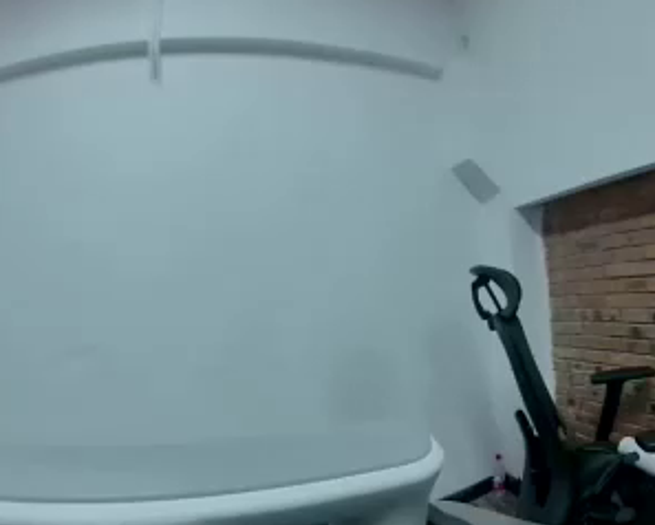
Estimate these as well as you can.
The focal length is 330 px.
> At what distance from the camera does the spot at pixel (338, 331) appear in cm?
120.8 cm.
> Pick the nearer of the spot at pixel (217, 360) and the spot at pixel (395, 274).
The spot at pixel (217, 360).
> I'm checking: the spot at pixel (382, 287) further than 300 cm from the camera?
No.
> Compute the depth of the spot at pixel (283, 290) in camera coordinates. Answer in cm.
118.3 cm.
